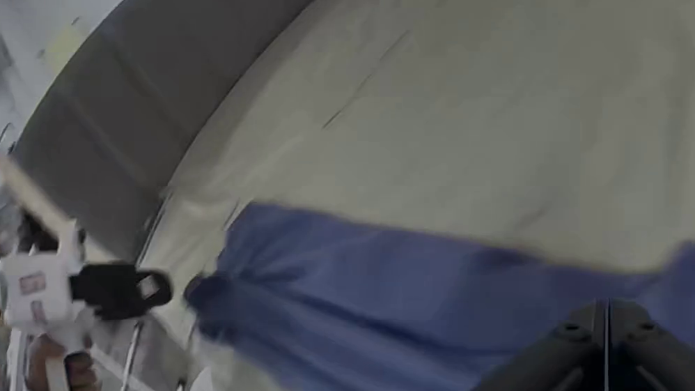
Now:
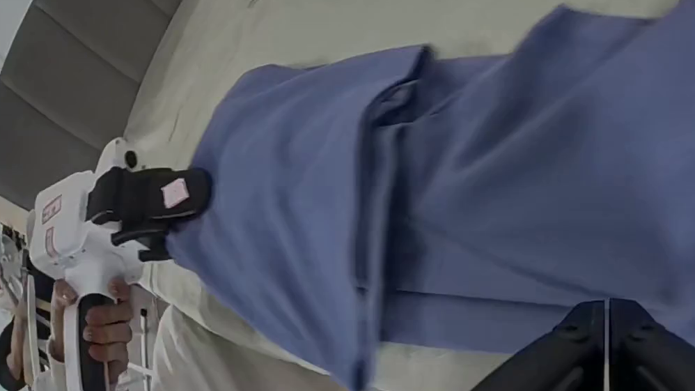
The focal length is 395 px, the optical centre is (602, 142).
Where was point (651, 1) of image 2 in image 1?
[680, 239]
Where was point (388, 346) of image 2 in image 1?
out of view
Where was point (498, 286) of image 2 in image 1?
out of view
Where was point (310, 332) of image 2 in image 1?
out of view
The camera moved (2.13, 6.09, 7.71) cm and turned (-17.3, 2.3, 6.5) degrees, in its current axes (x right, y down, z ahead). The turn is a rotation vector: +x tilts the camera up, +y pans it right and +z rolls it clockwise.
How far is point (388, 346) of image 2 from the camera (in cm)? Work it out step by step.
In image 1: out of view, so can't triangulate
Estimated depth: about 17.5 cm
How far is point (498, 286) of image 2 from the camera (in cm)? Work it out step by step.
In image 1: out of view, so can't triangulate
Estimated depth: about 16.6 cm
